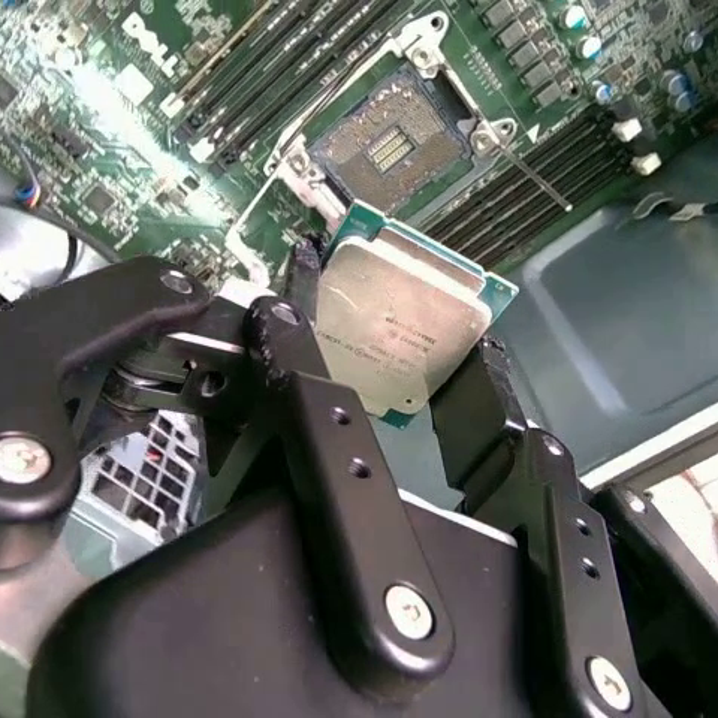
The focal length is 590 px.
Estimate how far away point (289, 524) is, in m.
0.07
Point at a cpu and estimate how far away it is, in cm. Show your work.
Location: (395, 322)
Edge pixels: (319, 280), (463, 360)
Apparent span = sqrt((463 - 319)^2 + (360 - 280)^2) = 165 px
True span: about 4.2 cm
Depth = focal length * true span / apparent span = 590 * 4.2 / 165 = 15.0 cm
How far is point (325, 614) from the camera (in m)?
0.07
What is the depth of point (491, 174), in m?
0.28
